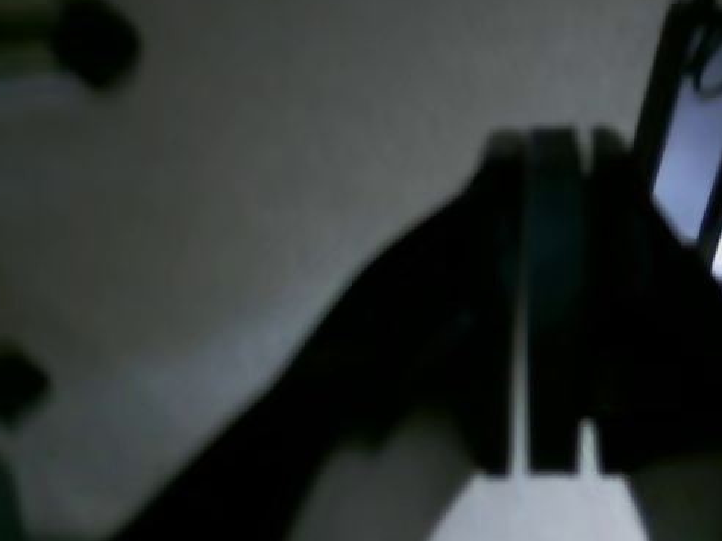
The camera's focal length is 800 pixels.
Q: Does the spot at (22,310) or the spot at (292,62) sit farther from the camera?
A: That would be the spot at (22,310).
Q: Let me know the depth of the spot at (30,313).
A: I'd say 92.6 cm.
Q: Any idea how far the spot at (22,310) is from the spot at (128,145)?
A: I'd say 22.7 cm.
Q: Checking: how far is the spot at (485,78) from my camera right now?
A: That's 71.2 cm.
